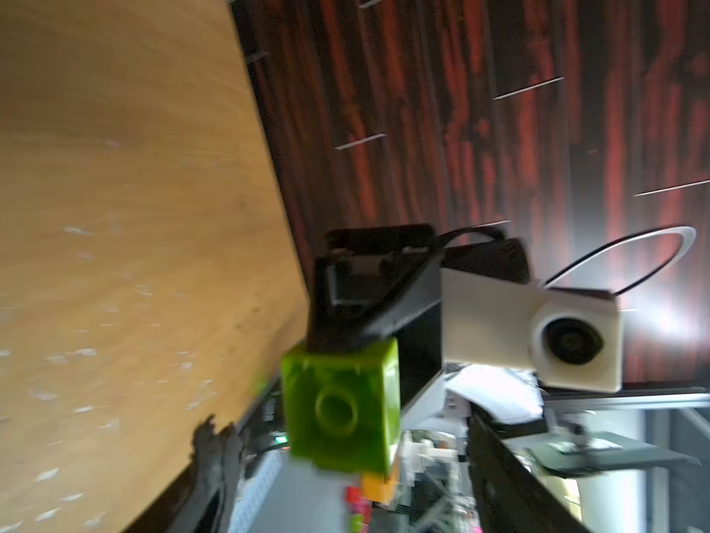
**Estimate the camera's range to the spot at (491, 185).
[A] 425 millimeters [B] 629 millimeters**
[B]

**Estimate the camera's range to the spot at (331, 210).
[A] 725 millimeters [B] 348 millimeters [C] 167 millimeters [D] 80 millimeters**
[A]

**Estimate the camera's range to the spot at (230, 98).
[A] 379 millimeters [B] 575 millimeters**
[B]

